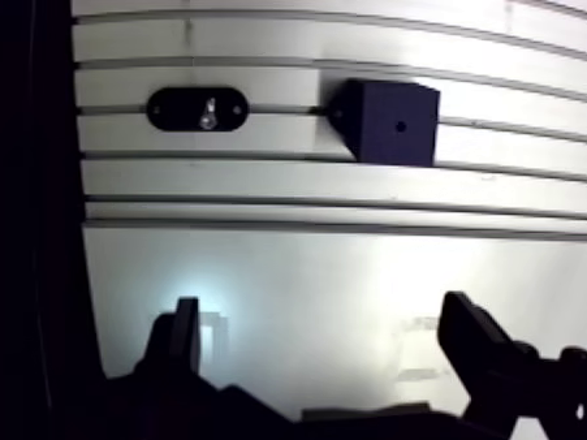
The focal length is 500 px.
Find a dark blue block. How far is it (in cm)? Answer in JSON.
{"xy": [389, 121], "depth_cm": 43.1}
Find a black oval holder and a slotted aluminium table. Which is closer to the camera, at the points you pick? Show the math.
Black oval holder: pixel (172, 110), depth ≈ 48.9 cm
Slotted aluminium table: pixel (336, 274), depth ≈ 56.1 cm
Compare the depths: 48.9 < 56.1
Answer: black oval holder
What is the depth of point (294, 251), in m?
0.551
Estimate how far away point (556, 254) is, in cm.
53.6
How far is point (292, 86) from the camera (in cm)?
49.0
